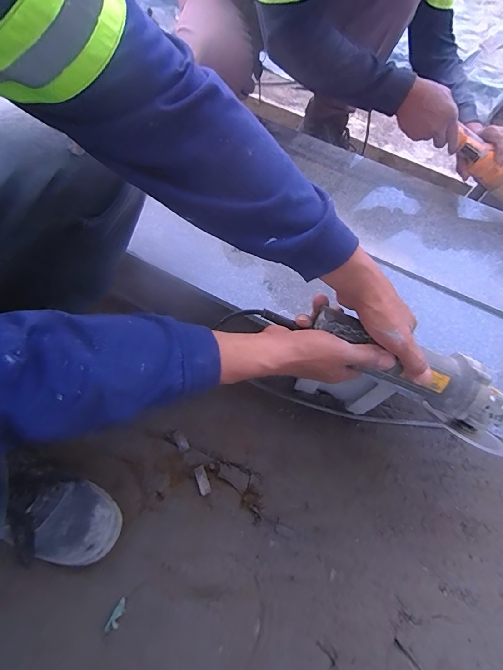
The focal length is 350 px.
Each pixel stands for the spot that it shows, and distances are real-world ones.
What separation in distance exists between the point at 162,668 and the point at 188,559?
12.8 centimetres

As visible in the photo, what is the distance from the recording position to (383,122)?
1.26m

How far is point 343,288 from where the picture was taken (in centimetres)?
38.3

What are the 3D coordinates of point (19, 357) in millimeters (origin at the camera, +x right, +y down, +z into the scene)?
(-190, 19, 287)

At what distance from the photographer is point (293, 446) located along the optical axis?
0.63 m

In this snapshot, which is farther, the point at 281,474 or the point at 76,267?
the point at 281,474

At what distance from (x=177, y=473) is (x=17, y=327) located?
0.38 meters

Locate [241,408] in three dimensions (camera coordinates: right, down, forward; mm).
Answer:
(-20, 139, 660)

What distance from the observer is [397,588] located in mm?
549

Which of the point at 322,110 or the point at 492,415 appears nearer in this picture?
the point at 492,415

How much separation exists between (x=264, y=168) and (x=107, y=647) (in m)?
0.65

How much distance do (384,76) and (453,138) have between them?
0.18 m

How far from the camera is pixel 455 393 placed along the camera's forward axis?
41.3 centimetres

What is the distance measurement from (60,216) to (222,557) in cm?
54.5

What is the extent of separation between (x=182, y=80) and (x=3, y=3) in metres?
0.11

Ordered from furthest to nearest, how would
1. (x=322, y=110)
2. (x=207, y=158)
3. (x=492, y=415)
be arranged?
(x=322, y=110)
(x=492, y=415)
(x=207, y=158)

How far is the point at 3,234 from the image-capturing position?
0.38 meters

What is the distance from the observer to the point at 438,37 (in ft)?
2.36

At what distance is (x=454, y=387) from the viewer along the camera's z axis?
412 mm

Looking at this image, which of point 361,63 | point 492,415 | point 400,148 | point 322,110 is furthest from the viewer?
point 400,148

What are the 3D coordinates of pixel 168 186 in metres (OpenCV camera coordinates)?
(-0.074, -0.133, 0.310)

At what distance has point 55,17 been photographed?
8.05 inches

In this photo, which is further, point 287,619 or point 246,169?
point 287,619
